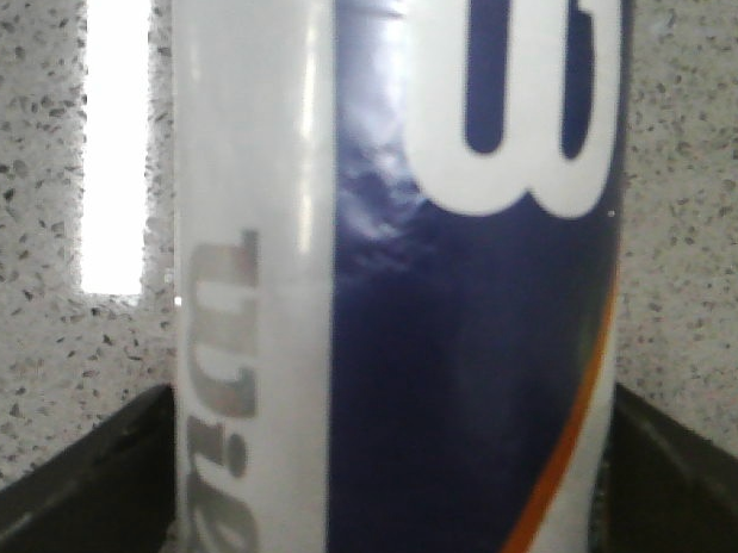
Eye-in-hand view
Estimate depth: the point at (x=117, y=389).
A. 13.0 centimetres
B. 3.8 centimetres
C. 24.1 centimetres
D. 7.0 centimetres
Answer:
A.
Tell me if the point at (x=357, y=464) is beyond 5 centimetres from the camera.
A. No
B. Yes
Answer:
B.
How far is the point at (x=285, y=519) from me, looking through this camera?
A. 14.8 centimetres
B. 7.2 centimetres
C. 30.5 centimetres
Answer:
B.
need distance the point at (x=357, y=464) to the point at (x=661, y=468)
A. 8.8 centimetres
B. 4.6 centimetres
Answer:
B.
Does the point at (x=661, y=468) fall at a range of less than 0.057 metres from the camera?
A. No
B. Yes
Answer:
A.
